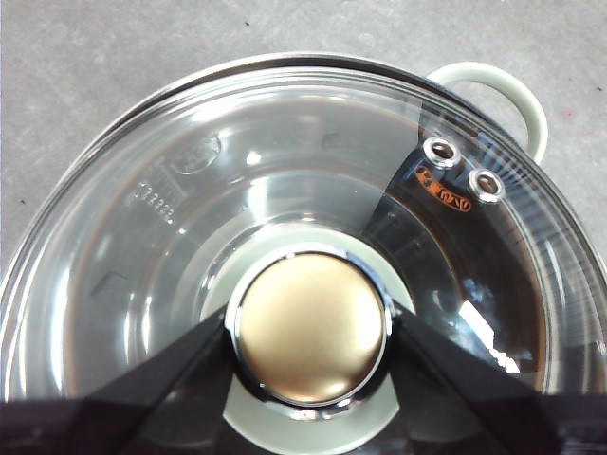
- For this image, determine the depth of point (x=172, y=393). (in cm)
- about 8.3 centimeters
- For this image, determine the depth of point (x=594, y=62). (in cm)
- about 37.1 centimeters
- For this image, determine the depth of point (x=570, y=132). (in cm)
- about 35.4 centimeters
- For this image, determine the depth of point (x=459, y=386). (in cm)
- about 8.2 centimeters
